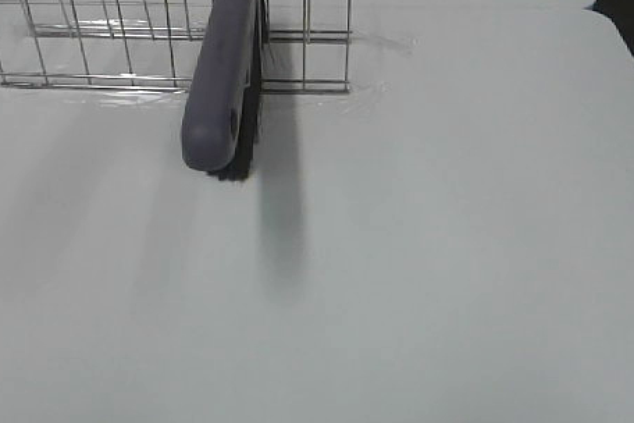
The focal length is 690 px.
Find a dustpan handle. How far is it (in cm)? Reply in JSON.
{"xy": [210, 127], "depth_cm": 34.9}
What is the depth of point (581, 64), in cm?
63.0
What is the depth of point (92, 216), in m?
0.498
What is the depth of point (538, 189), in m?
0.525
